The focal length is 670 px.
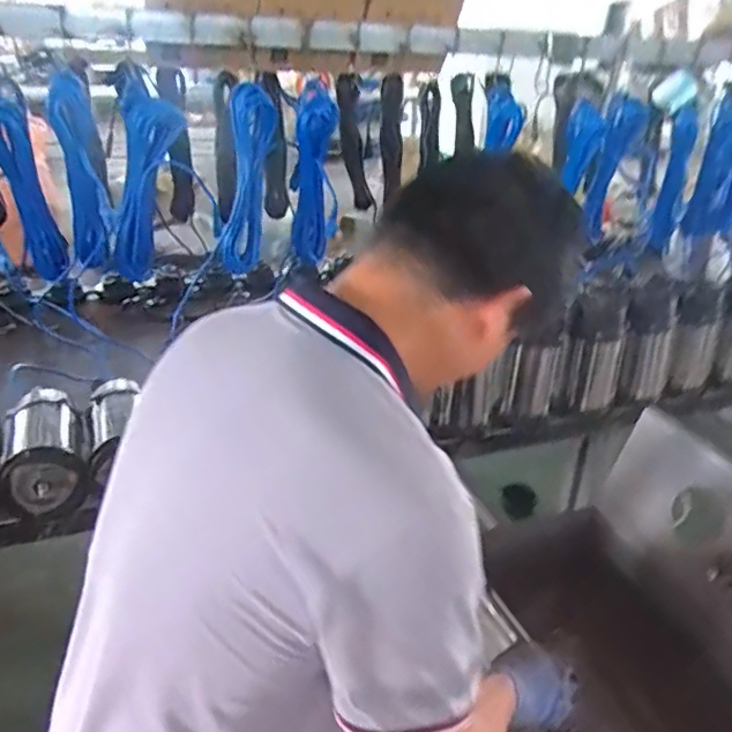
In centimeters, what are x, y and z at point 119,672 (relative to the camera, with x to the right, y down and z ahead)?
(-20.8, 25.9, 56.8)

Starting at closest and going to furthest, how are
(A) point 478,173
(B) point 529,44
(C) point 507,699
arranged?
(A) point 478,173
(C) point 507,699
(B) point 529,44

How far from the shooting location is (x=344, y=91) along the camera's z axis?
1634mm

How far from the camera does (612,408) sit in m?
1.504

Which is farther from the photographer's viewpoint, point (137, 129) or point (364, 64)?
point (364, 64)

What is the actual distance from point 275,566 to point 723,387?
144.2 cm

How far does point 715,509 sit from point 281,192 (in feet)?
3.853

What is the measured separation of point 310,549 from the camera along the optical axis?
1.604ft

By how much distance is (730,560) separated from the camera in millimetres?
1103

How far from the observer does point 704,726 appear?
3.521 ft

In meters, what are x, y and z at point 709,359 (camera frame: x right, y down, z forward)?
(0.818, -0.015, 1.602)

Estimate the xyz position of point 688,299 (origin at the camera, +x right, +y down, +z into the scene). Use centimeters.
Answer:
(71.4, -14.7, 148.7)

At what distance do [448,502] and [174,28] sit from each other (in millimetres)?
1099

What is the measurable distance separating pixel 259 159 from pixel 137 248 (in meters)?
0.323

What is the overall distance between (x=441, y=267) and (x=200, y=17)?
0.918m

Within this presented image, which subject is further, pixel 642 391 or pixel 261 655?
pixel 642 391

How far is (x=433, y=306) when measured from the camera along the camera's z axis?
2.033 feet

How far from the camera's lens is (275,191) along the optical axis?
165.4 cm

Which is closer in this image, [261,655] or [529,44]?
[261,655]

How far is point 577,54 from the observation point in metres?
1.486

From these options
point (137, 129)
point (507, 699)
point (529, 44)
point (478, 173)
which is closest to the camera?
point (478, 173)

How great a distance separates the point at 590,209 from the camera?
5.425 ft

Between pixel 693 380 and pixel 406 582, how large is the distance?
1344mm
